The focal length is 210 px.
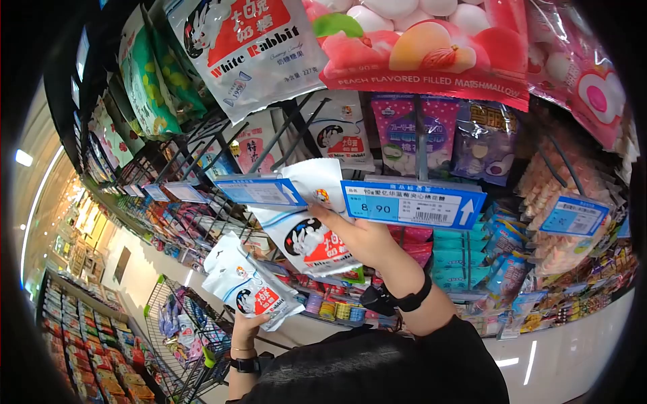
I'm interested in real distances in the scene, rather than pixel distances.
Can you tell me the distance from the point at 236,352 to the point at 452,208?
490 millimetres

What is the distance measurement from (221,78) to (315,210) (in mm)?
173

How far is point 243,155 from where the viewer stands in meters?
0.398

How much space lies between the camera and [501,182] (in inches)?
13.39

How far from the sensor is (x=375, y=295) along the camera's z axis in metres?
0.292

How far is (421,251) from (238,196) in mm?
384

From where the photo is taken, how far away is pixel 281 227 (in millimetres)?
239

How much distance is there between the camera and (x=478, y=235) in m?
0.400

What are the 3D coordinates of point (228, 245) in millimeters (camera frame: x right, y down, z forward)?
(-197, 72, 363)

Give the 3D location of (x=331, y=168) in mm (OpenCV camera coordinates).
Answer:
(1, -41, 208)

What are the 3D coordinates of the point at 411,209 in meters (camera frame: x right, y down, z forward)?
(0.058, 0.001, 0.140)

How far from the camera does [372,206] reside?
15.0cm

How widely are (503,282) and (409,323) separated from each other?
0.272 metres

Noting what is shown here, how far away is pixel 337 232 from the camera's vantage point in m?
0.230

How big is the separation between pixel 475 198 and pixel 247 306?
0.412m

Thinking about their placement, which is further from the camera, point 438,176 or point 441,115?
point 438,176

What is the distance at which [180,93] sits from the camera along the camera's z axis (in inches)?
6.80

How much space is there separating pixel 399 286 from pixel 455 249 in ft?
0.780

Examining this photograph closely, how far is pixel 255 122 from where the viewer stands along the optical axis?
0.349 m
